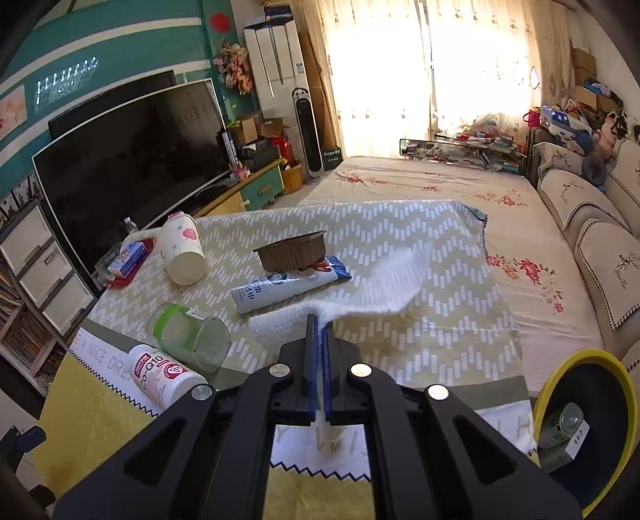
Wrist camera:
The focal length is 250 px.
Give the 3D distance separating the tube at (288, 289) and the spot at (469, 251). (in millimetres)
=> 204 mm
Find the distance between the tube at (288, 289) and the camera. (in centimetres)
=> 23.6 cm
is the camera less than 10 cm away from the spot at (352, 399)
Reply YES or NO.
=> YES
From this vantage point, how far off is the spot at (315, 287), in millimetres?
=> 244 mm
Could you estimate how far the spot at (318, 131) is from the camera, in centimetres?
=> 234.3 cm
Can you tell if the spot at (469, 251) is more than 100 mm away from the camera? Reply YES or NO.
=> YES
